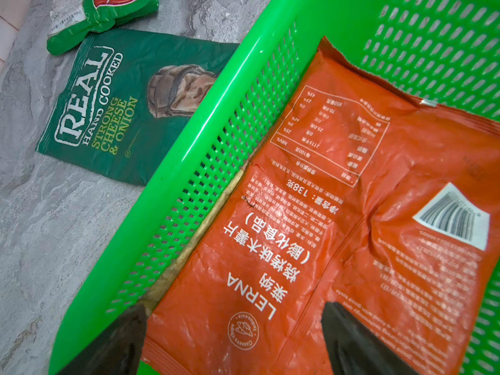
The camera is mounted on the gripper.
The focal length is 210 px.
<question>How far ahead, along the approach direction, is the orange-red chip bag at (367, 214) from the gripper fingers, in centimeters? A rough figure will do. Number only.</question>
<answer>7</answer>
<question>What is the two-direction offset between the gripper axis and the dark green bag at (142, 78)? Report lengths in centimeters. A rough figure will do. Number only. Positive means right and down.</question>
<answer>-11, -9</answer>
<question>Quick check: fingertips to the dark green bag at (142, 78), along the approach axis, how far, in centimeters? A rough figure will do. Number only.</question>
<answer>23</answer>
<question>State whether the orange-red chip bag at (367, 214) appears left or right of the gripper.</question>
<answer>right</answer>
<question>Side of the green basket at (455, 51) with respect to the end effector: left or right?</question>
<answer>right</answer>
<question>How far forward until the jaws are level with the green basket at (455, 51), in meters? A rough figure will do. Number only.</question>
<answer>0.12</answer>
